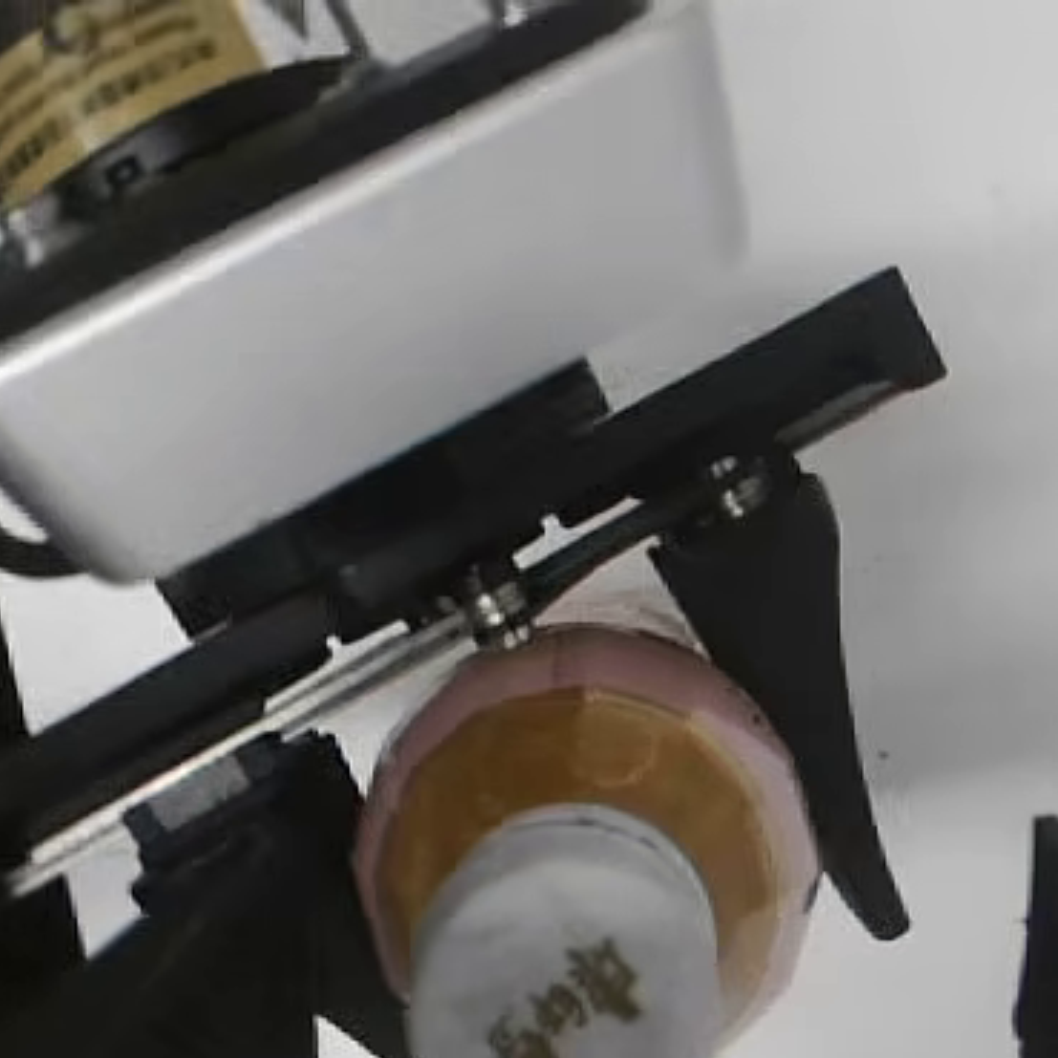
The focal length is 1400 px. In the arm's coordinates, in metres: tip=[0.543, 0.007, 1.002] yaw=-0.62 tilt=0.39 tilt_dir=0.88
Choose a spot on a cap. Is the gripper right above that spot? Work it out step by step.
Cap: at (563, 1007)
Spot straight below the gripper: (670, 891)
Error right in the image: about -0.010 m
Error up in the image: about -0.011 m
Image right, in the arm's axes = (cos(yaw), sin(yaw)) = (cos(-0.62), sin(-0.62)) = (0.814, -0.581)
Image up, in the arm's axes = (-sin(yaw), cos(yaw)) = (0.581, 0.814)
Move = error right * image right + error up * image up = -0.010 * (0.814, -0.581) + (-0.011) * (0.581, 0.814) = (-0.015, -0.003) m
Target = tip + move = (0.543, 0.007) + (-0.015, -0.003) = (0.528, 0.004) m
Distance to move = sqrt((-0.015)^2 + (-0.003)^2) = 0.015 m
Lined up (within 0.02 m)? 0.015 < 0.02, so yes
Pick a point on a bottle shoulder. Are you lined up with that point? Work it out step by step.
Bottle shoulder: at (597, 761)
Spot straight below the gripper: (670, 891)
Error right in the image: about -0.007 m
Error up in the image: about 0.008 m
Image right, in the arm's axes = (cos(yaw), sin(yaw)) = (cos(-0.62), sin(-0.62)) = (0.814, -0.581)
Image up, in the arm's axes = (-sin(yaw), cos(yaw)) = (0.581, 0.814)
Move = error right * image right + error up * image up = -0.007 * (0.814, -0.581) + 0.008 * (0.581, 0.814) = (-0.001, 0.011) m
Target = tip + move = (0.543, 0.007) + (-0.001, 0.011) = (0.542, 0.018) m
Distance to move = sqrt((-0.001)^2 + 0.011^2) = 0.011 m
Lined up (within 0.02 m)? 0.011 < 0.02, so yes
